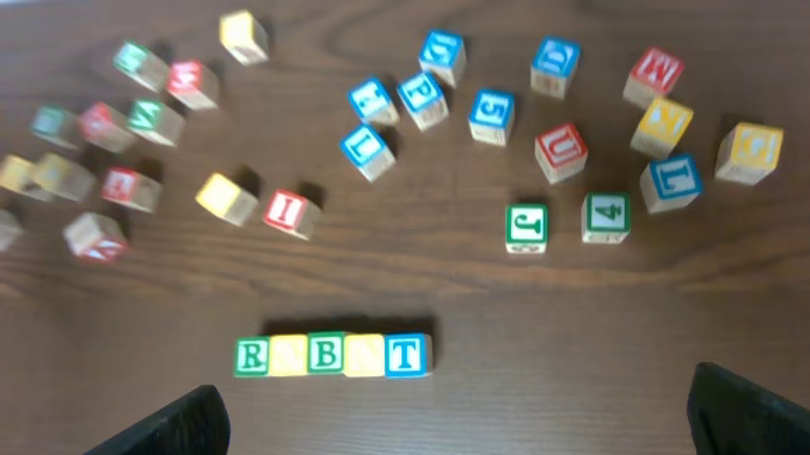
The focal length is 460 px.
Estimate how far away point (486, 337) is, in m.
0.353
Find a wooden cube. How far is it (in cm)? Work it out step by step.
Location: (666, 120)
Edges: (643, 119), (679, 138)
Size in the image = √((679 - 643)² + (138 - 119)²) = 41 px
True size ≈ 2.9 cm
Distance = focal length · true size / size in the image = 460 · 2.9 / 41 = 32.5 cm
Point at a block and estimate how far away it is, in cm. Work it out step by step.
Location: (753, 142)
Edges: (743, 183), (754, 125)
Size in the image = √((754 - 743)² + (183 - 125)²) = 59 px
True size ≈ 4.2 cm
Distance = focal length · true size / size in the image = 460 · 4.2 / 59 = 32.7 cm
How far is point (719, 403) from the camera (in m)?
0.084
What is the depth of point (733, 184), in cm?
34.6
